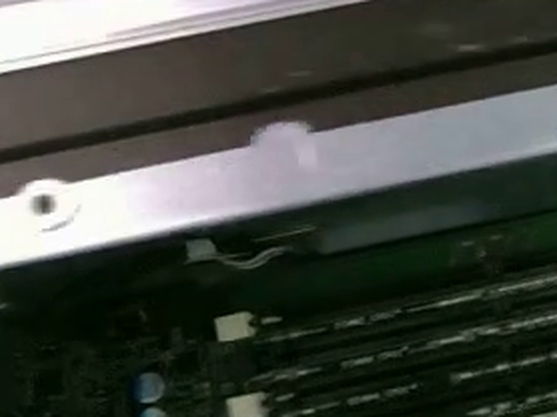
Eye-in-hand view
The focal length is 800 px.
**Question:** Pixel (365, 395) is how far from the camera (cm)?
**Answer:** around 21.6 cm

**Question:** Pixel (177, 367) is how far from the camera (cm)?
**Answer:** around 22.5 cm

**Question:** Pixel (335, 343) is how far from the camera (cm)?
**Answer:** around 21.8 cm

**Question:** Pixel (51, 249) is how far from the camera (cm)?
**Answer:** around 7.8 cm

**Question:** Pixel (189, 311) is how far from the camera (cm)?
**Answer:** around 22.7 cm

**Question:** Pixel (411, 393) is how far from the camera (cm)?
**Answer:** around 21.5 cm

